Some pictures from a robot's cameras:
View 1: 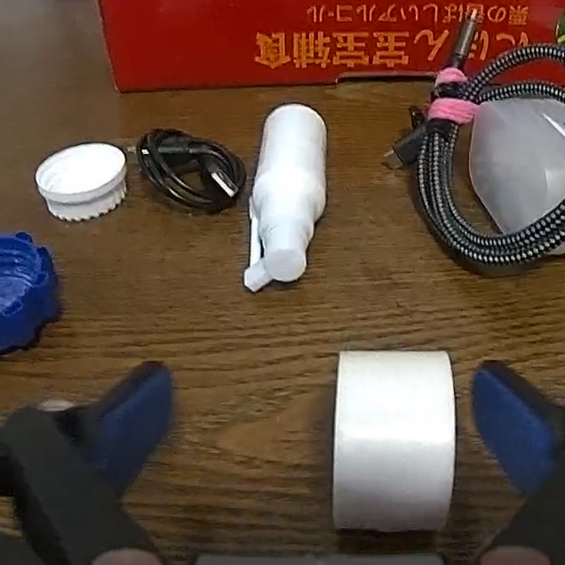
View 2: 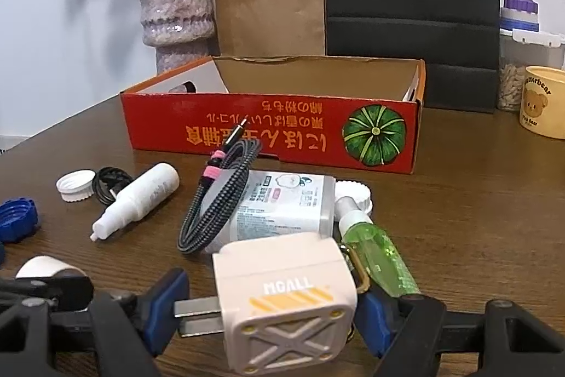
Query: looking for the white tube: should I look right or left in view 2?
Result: Left.
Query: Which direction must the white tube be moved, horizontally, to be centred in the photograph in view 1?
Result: Left.
